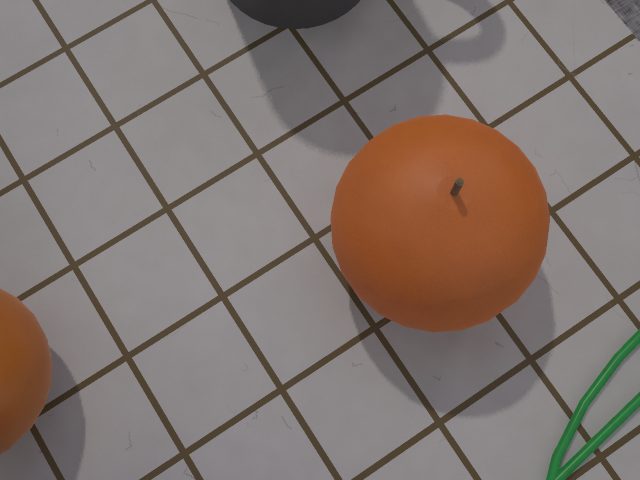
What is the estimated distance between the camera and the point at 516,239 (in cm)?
24.1

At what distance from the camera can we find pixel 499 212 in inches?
9.38

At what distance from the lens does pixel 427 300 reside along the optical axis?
0.802 feet

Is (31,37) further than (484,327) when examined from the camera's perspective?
Yes

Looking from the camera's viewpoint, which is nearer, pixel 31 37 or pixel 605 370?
pixel 605 370

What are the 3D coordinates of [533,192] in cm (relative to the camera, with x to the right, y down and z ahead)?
(6.9, -1.5, 24.8)

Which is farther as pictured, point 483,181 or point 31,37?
point 31,37

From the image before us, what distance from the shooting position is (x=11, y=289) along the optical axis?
302mm

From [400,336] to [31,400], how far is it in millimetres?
135

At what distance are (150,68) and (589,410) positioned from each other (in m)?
0.225

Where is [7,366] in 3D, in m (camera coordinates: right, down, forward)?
(-0.100, 0.041, 0.246)

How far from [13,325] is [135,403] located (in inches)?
2.33

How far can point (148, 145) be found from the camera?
0.317 m

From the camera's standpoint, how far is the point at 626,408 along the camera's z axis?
28.6cm

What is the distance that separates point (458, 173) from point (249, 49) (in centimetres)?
13.0

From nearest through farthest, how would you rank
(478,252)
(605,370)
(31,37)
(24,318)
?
(478,252) < (24,318) < (605,370) < (31,37)

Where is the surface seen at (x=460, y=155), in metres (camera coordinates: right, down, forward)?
(0.045, -0.027, 0.243)

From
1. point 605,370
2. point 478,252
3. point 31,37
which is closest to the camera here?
point 478,252

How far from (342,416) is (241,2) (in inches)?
6.94

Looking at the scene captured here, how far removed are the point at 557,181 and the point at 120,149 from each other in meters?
0.180

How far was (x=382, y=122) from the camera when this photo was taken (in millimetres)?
320

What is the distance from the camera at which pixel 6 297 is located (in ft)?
0.862

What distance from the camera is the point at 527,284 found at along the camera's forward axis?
257 millimetres
